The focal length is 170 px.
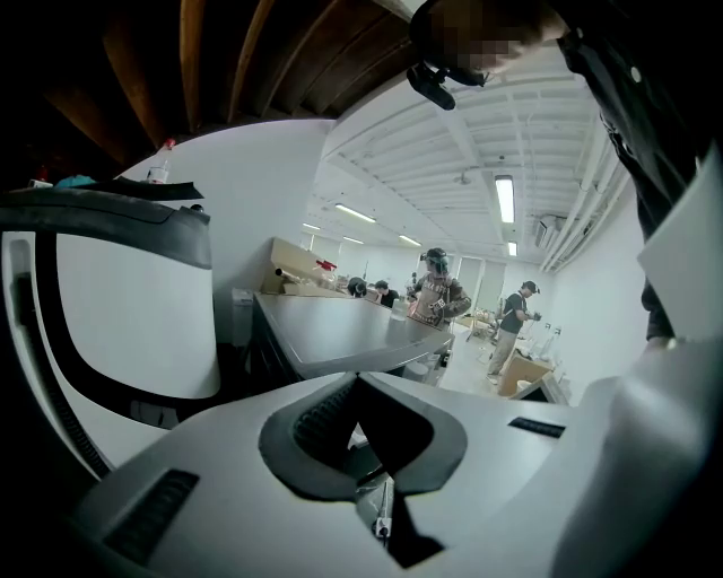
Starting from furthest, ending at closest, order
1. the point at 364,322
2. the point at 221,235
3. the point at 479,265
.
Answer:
the point at 479,265 > the point at 221,235 > the point at 364,322

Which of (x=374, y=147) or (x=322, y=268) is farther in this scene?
(x=374, y=147)

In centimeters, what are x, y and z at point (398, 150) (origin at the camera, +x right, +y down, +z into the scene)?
(51.9, -175.9, 178.4)

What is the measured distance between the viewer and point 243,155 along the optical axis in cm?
98.7

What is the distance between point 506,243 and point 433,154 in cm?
296.4

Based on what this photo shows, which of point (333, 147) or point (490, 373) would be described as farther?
point (490, 373)

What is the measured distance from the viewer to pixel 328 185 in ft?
10.383

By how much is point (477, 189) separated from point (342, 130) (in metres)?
2.028

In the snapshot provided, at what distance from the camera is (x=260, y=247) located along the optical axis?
53.11 inches

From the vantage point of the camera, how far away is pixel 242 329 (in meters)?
0.962

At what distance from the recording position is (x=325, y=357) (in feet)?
0.944

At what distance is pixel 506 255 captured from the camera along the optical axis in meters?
3.608

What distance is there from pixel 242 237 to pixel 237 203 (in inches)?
10.92

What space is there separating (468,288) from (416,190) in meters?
3.015

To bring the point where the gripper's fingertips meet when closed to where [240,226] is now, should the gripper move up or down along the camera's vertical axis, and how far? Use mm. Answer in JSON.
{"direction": "up", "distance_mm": 562}

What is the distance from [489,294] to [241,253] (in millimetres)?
5296

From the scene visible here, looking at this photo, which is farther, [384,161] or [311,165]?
[384,161]

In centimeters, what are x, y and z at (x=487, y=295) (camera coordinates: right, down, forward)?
(353.1, 16.8, 397.7)

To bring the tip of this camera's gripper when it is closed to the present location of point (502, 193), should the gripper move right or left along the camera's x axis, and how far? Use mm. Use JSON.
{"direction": "right", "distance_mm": 1627}

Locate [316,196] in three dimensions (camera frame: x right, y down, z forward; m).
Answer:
(-0.997, -2.282, 3.860)

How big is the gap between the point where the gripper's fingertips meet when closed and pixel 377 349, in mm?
270

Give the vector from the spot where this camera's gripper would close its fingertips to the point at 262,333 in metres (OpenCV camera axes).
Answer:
(-0.261, 0.066, 0.305)

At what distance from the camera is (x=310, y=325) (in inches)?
16.40

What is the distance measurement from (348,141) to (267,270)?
5.258 feet

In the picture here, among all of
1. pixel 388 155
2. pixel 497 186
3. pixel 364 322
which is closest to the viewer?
pixel 364 322

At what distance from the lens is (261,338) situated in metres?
0.423

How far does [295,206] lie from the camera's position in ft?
4.757
